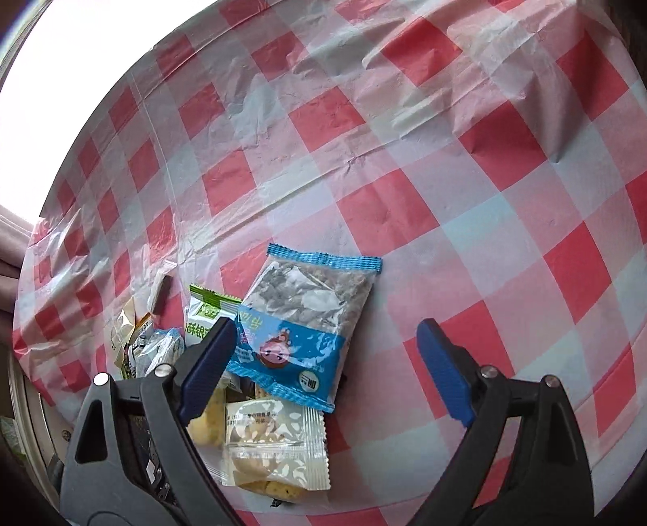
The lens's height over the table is 15.5 cm.
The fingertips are 2.7 cm off the table.
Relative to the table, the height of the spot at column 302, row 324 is 2.7 cm.
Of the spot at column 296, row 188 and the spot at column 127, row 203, the spot at column 127, row 203 is higher.
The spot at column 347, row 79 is 2.5 cm above the table.
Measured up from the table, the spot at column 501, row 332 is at 0.0 cm.
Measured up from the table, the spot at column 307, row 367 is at 3.5 cm.
